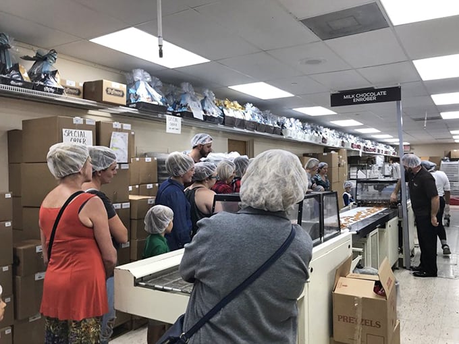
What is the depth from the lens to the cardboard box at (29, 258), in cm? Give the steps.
Edge pixels: (29, 240), (29, 275)
Real size parallel to the image plane ≈ 25.2 cm
Size in the image = 275 - 240 = 35 px
Focal length ≈ 360 px
Distance = focal length * real size / size in the image = 360 * 25.2 / 35 = 259.2 cm
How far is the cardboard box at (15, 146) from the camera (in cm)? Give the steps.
Edge pixels: (14, 129), (15, 163)
Real size parallel to the image plane ≈ 29.5 cm
Size in the image = sqrt((15 - 14)^2 + (163 - 129)^2) = 34 px
Distance = focal length * real size / size in the image = 360 * 29.5 / 34 = 312.4 cm
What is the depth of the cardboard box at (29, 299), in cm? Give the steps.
Edge pixels: (29, 275), (29, 317)
Real size parallel to the image plane ≈ 30.7 cm
Size in the image = 317 - 275 = 42 px
Distance = focal length * real size / size in the image = 360 * 30.7 / 42 = 263.1 cm
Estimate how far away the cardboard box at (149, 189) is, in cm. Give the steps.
Edge pixels: (138, 189), (158, 189)
Real size parallel to the image plane ≈ 21.1 cm
Size in the image = 158 - 138 = 20 px
Distance = focal length * real size / size in the image = 360 * 21.1 / 20 = 379.8 cm
